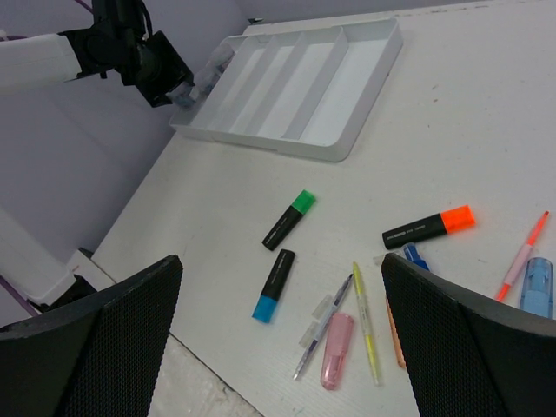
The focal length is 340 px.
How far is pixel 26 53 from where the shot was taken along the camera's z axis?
41.8 cm

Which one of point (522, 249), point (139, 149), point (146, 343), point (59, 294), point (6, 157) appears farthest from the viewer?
point (139, 149)

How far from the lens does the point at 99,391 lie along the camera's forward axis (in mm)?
84

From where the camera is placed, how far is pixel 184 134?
0.771 metres

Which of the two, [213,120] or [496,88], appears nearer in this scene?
[496,88]

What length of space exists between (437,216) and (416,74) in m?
0.265

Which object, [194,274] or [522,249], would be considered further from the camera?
[194,274]

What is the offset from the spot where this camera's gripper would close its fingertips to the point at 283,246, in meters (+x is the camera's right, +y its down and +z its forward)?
(-0.001, 0.031, 0.362)

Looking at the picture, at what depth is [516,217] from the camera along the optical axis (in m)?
0.376

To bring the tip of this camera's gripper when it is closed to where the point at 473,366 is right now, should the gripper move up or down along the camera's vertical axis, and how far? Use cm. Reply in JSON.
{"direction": "down", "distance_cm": 1.8}

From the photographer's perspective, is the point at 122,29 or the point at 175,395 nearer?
the point at 175,395

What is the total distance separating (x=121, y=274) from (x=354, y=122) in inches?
20.76

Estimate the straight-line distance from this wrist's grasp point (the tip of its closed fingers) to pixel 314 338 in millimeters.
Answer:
301

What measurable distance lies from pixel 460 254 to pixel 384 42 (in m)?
0.416

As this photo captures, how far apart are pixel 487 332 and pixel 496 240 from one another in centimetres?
35.8

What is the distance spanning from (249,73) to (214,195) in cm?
31.3

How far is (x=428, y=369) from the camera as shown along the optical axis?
4.07 inches

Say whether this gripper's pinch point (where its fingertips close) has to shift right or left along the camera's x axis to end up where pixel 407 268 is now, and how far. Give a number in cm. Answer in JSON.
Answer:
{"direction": "right", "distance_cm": 4.6}

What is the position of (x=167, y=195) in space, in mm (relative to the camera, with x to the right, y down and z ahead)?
(-247, -37, 715)

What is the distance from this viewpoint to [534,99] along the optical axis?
1.405ft

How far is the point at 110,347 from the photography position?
0.295 ft

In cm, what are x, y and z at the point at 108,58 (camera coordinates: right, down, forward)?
(-25.6, -22.4, 48.8)

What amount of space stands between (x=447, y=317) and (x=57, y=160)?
79.9 centimetres

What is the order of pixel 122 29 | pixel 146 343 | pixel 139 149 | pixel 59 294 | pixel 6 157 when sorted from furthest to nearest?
pixel 139 149 > pixel 6 157 > pixel 122 29 > pixel 59 294 > pixel 146 343

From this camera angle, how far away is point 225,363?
46.7 centimetres

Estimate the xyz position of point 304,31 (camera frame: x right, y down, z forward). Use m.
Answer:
(0.040, -0.369, 0.688)

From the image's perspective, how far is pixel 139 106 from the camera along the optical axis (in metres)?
0.784
